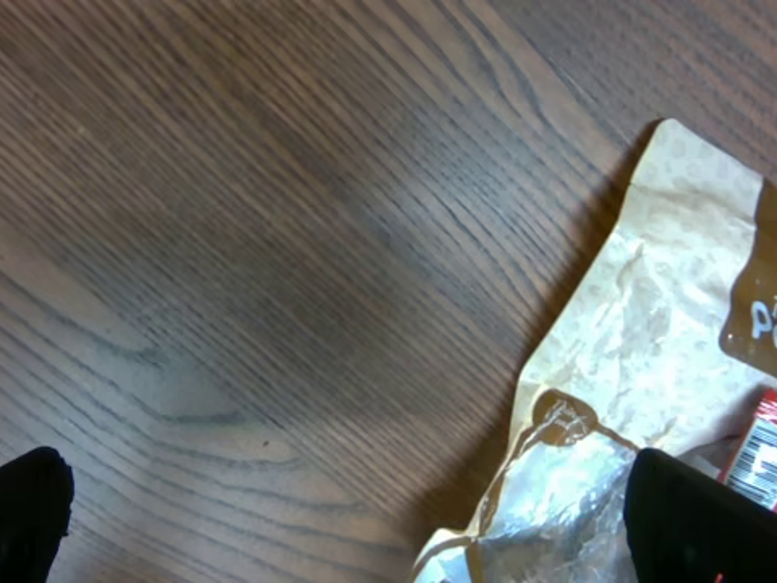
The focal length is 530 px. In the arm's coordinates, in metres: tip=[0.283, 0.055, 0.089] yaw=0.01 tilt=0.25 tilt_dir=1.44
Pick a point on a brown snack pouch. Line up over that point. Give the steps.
Brown snack pouch: pixel (679, 373)
Spot straight below the gripper: (329, 327)
Error right in the image ≈ 0.133 m
Error up in the image ≈ -0.017 m
Image right, in the arm's axes = (cos(yaw), sin(yaw)) = (cos(0.01), sin(0.01)) = (1.000, 0.010)
Image up, in the arm's axes = (-sin(yaw), cos(yaw)) = (-0.010, 1.000)
Move = error right * image right + error up * image up = 0.133 * (1.000, 0.010) + (-0.017) * (-0.010, 1.000) = (0.133, -0.016) m
Target = tip + move = (0.283, 0.055) + (0.133, -0.016) = (0.416, 0.039) m
Distance to move = sqrt(0.133^2 + (-0.016)^2) = 0.134 m
Lined up before the move (within 0.02 m)? 0.134 >= 0.02, so no
